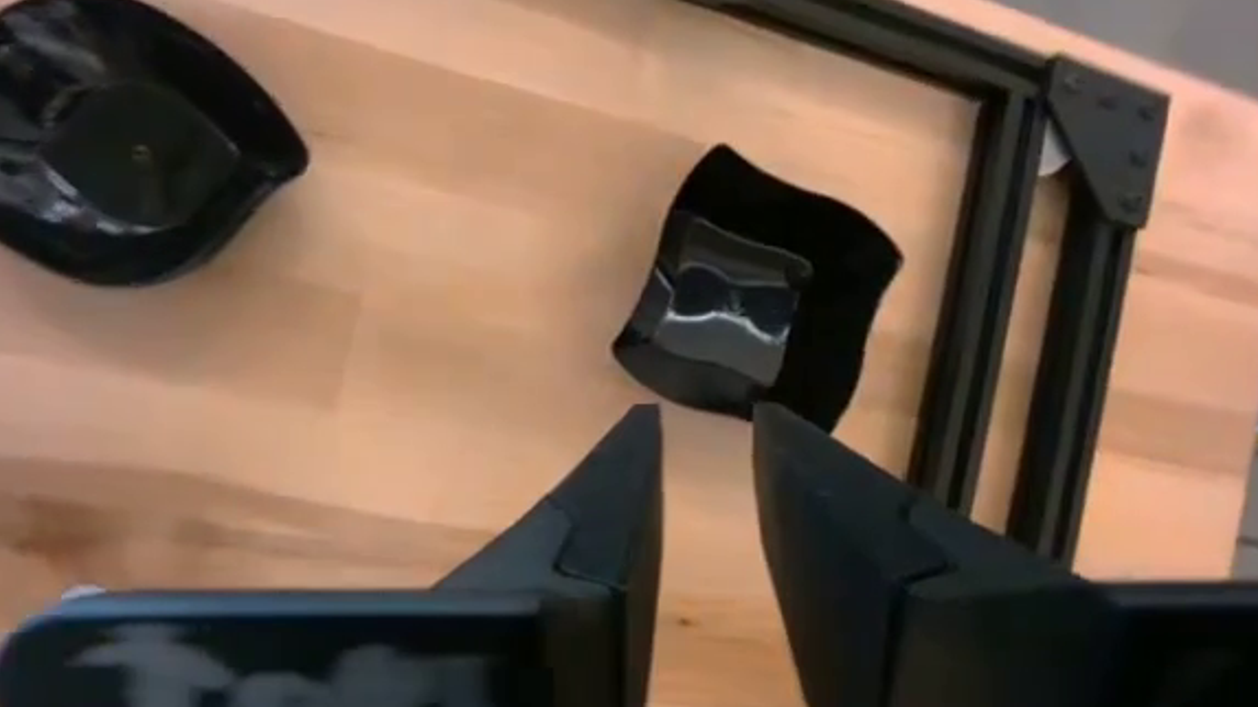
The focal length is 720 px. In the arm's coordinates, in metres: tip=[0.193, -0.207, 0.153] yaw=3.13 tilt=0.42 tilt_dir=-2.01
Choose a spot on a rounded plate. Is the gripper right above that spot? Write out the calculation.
Rounded plate: pixel (121, 161)
Spot straight below the gripper: (605, 377)
Error right in the picture ≈ -0.155 m
Error up in the picture ≈ 0.070 m
Picture right, in the arm's axes = (cos(yaw), sin(yaw)) = (cos(3.13), sin(3.13)) = (-1.000, 0.012)
Picture up, in the arm's axes = (-sin(yaw), cos(yaw)) = (-0.012, -1.000)
Move = error right · picture right + error up · picture up = -0.155 · (-1.000, 0.012) + 0.070 · (-0.012, -1.000) = (0.154, -0.072) m
New position = tip + move = (0.193, -0.207) + (0.154, -0.072) = (0.347, -0.279) m
Length of the move = √(0.154² + (-0.072)²) = 0.170 m
Lined up (within 0.02 m)? 0.170 ≥ 0.02, so no
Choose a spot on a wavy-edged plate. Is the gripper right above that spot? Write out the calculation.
Wavy-edged plate: pixel (758, 315)
Spot straight below the gripper: (605, 377)
Error right in the picture ≈ 0.063 m
Error up in the picture ≈ 0.024 m
Picture right, in the arm's axes = (cos(yaw), sin(yaw)) = (cos(3.13), sin(3.13)) = (-1.000, 0.012)
Picture up, in the arm's axes = (-sin(yaw), cos(yaw)) = (-0.012, -1.000)
Move = error right · picture right + error up · picture up = 0.063 · (-1.000, 0.012) + 0.024 · (-0.012, -1.000) = (-0.063, -0.023) m
New position = tip + move = (0.193, -0.207) + (-0.063, -0.023) = (0.130, -0.230) m
Length of the move = √((-0.063)² + (-0.023)²) = 0.067 m
Lined up (within 0.02 m)? 0.067 ≥ 0.02, so no
